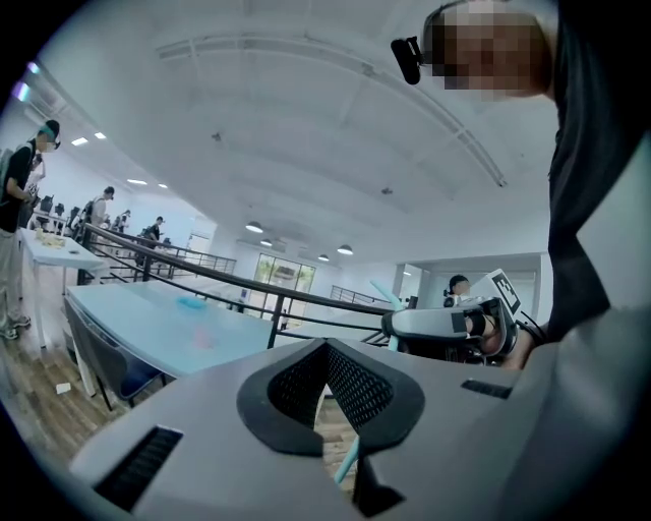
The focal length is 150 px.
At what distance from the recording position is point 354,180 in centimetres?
336.6

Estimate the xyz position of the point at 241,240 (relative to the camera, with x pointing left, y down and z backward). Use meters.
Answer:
(3.755, -0.910, -6.472)

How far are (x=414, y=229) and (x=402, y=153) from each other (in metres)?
2.164

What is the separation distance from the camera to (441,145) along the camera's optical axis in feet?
5.605

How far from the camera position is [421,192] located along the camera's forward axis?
3020mm

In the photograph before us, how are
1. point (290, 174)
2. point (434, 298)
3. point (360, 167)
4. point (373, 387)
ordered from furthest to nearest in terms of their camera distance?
1. point (434, 298)
2. point (290, 174)
3. point (360, 167)
4. point (373, 387)

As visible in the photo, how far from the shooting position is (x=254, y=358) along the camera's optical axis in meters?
0.078

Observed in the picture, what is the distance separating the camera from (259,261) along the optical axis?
6.412 m

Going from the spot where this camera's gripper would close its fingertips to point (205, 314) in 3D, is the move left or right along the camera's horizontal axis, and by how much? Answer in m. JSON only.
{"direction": "left", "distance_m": 0.785}

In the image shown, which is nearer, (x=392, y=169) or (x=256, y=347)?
(x=256, y=347)

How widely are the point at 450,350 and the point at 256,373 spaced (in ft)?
0.611

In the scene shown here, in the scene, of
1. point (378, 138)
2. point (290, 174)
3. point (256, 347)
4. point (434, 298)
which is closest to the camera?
point (256, 347)

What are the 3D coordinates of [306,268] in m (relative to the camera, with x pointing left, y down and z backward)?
(0.766, 0.328, -6.648)

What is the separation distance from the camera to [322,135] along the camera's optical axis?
2.312m

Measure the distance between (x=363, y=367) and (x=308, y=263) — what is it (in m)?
6.640

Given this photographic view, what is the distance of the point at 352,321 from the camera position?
2890 mm

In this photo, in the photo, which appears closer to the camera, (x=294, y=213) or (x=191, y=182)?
(x=191, y=182)

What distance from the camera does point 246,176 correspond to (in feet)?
12.699

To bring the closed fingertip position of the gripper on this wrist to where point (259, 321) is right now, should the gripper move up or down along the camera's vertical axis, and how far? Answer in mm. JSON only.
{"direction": "down", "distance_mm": 422}

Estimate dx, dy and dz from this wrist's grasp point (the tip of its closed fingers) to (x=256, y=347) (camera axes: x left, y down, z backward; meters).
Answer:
(0.359, 0.400, -0.592)

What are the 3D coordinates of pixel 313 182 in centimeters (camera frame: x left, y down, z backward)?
(27.3, -204.0, -375.4)

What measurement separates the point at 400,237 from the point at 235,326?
14.693 ft

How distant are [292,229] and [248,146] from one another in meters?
3.831

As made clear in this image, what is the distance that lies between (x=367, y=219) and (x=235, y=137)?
14.032 feet

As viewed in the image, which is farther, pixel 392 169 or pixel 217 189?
pixel 217 189

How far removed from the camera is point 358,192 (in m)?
3.748

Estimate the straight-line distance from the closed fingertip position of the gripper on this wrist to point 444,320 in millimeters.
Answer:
106
